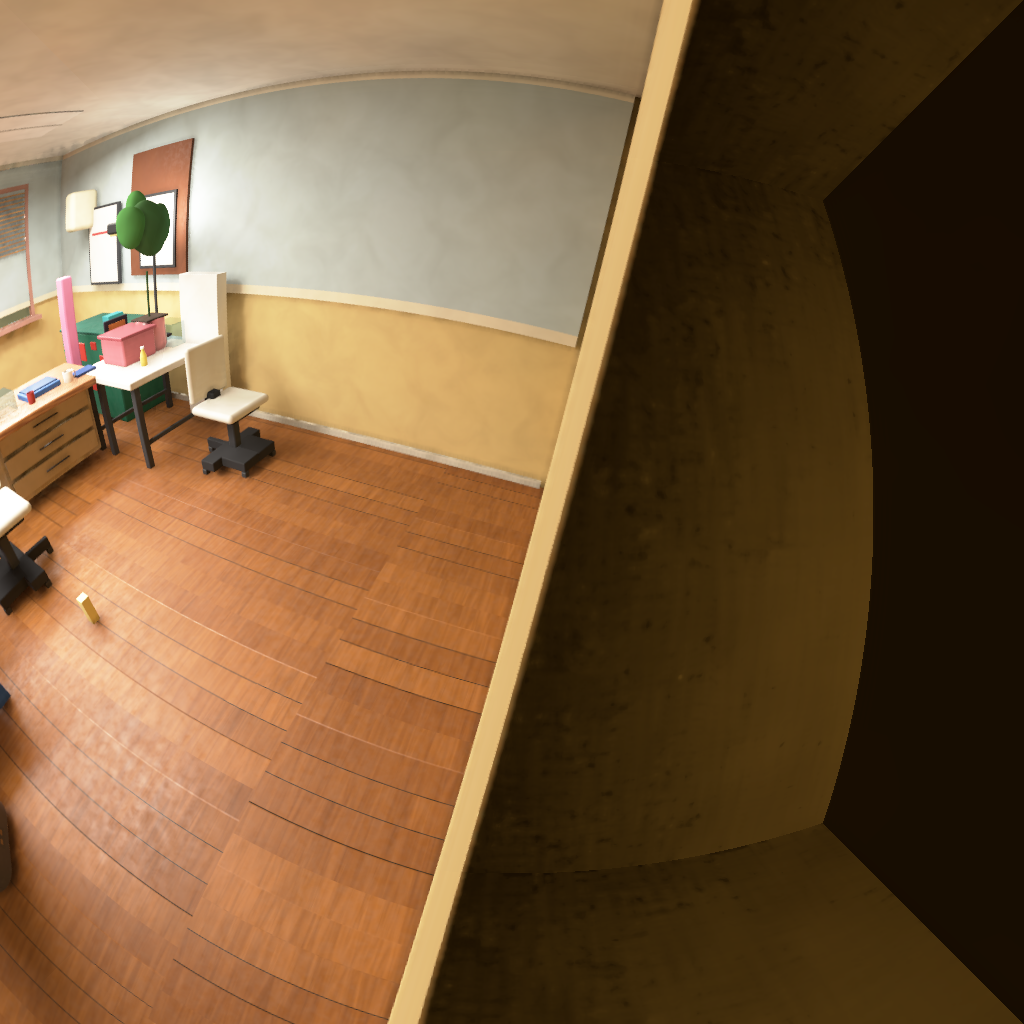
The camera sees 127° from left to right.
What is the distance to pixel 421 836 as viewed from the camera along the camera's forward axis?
58.12 inches

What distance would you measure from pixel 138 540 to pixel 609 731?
3.276 metres

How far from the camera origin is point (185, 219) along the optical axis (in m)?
2.762

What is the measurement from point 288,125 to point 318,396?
232.7 centimetres

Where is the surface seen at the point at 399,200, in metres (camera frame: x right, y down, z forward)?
(-0.773, -2.141, 2.598)

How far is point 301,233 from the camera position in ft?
9.212

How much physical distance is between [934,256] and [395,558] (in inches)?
110.96

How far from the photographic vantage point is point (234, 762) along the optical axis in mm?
1508

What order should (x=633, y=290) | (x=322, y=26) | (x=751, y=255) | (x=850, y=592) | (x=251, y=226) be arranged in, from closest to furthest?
(x=850, y=592)
(x=751, y=255)
(x=633, y=290)
(x=322, y=26)
(x=251, y=226)

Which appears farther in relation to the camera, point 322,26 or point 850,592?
point 322,26

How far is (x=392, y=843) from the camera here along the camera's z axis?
4.678 feet

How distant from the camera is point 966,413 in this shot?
45 mm

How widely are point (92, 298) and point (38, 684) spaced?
4.669m

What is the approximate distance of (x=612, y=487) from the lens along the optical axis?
0.418m

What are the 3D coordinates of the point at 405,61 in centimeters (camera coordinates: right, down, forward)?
(-66.9, -282.9, 184.3)

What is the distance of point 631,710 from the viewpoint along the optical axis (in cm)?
17.8

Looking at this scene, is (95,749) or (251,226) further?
(251,226)

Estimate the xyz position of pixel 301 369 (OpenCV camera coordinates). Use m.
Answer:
(-1.786, -1.209, 3.500)

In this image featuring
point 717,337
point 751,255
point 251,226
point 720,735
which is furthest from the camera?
point 251,226

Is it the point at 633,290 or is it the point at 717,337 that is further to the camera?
the point at 633,290

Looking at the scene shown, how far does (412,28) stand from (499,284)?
1791 millimetres

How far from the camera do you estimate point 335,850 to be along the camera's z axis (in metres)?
1.343

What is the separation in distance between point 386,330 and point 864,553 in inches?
140.26
